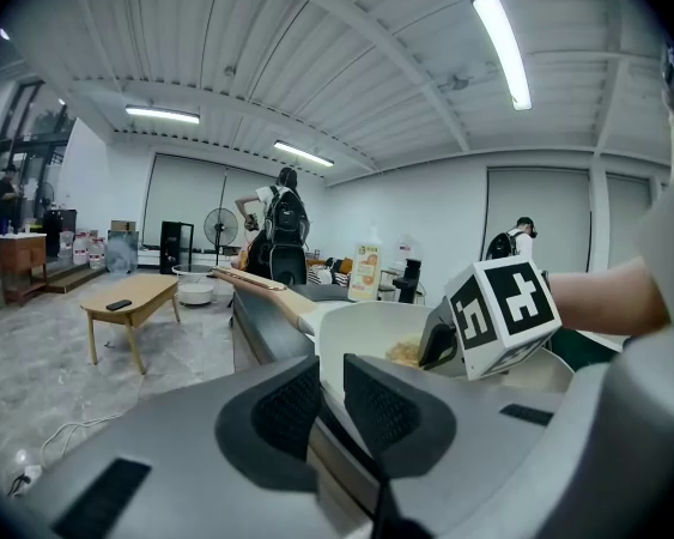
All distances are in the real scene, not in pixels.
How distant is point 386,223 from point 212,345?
3452mm

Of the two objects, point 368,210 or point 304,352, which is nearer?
point 304,352

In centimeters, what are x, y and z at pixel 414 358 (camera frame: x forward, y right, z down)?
(25.9, 12.4, 14.1)

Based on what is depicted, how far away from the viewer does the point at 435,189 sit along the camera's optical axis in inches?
112.09

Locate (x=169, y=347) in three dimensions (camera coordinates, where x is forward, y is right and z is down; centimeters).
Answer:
(106.6, -135.1, 64.5)

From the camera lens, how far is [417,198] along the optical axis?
10.141ft

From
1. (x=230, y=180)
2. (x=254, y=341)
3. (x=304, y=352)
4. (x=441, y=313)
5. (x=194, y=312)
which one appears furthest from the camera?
(x=230, y=180)

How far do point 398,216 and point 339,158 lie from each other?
1861 mm

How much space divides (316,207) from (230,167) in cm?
246.5

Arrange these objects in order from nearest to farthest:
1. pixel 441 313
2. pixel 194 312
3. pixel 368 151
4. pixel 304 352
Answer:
pixel 441 313, pixel 304 352, pixel 194 312, pixel 368 151

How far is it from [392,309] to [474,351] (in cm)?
19.3

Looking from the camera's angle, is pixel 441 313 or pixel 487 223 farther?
pixel 487 223

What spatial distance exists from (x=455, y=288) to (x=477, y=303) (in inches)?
1.30

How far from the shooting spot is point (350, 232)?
4.23 meters

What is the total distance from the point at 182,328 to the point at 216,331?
0.34 metres

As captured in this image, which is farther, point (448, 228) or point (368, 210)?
point (368, 210)

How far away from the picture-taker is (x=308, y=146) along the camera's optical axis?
326.3 cm

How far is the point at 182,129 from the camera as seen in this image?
2.35 metres

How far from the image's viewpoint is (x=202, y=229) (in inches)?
138.94

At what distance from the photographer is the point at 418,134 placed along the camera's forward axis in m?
2.36

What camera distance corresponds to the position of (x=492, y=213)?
2226 mm

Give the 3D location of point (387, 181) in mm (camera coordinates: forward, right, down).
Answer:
(3536, 1071, -1852)

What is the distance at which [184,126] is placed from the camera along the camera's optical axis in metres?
2.25
